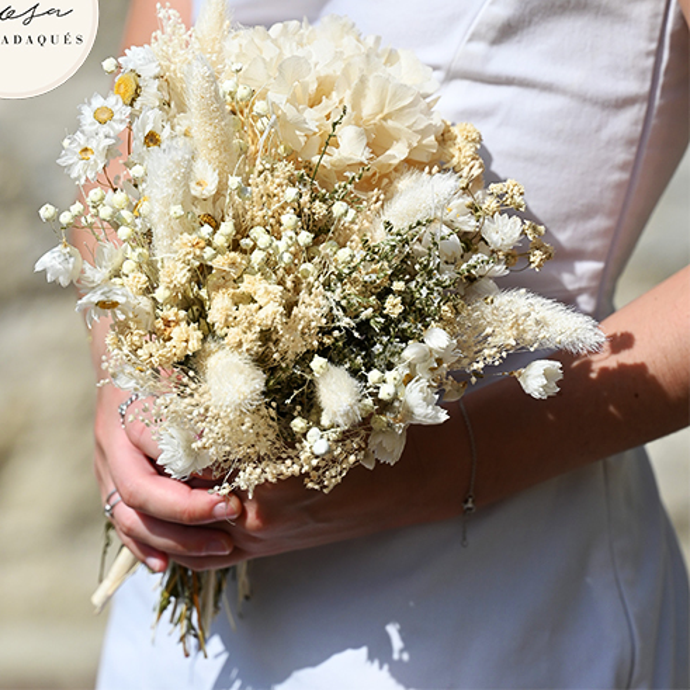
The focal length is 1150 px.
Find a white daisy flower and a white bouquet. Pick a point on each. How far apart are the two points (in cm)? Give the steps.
White daisy flower: pixel (115, 307), depth ≈ 49.8 cm
White bouquet: pixel (295, 253), depth ≈ 49.8 cm
Gap in the image plane ≈ 8.1 cm
Depth gap = 49.8 - 49.8 = 0.0 cm
Distance = sqrt(gap in the image plane^2 + depth gap^2) = sqrt(8.1^2 + 0.0^2) = 8.1 cm
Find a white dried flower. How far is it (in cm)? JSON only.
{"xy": [232, 380], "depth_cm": 47.3}
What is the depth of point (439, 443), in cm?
63.8
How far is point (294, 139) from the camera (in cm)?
51.5
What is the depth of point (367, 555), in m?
0.685
